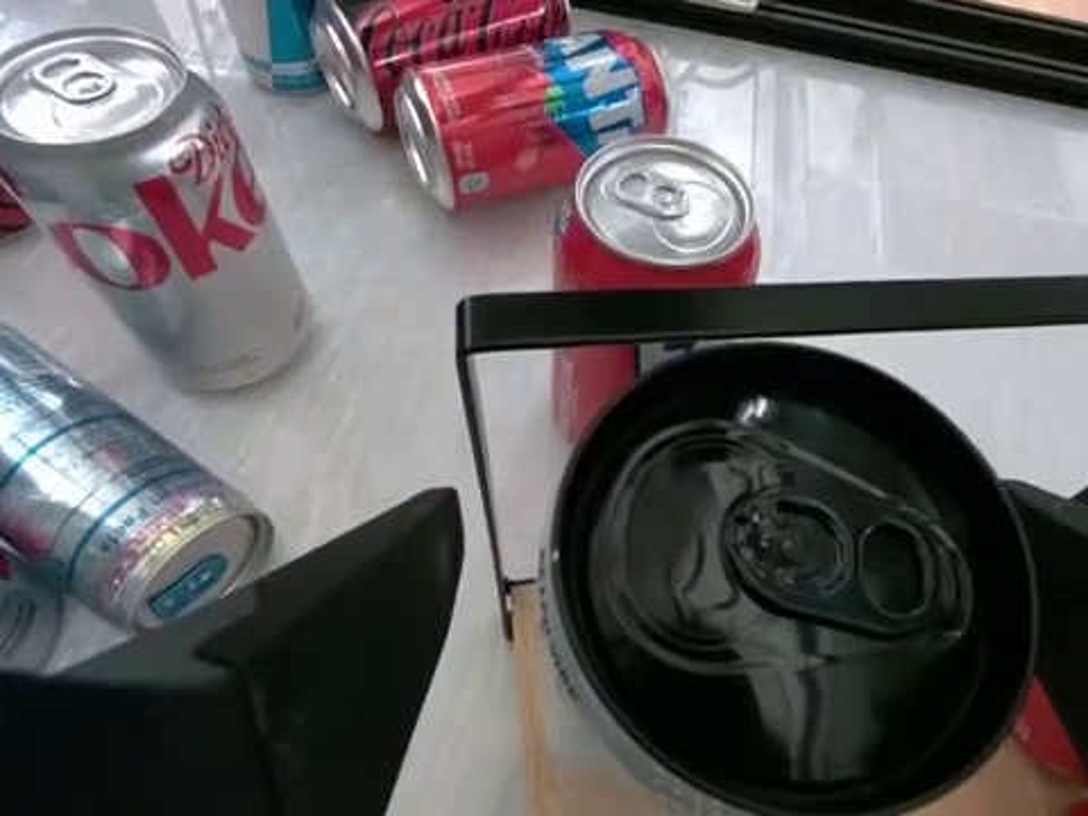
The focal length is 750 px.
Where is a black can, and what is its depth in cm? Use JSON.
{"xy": [792, 576], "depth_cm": 9.0}
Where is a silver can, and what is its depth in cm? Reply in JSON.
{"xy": [116, 148], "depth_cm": 20.5}
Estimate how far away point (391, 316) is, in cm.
33.9
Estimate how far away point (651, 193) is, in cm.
22.4
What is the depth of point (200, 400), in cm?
30.5
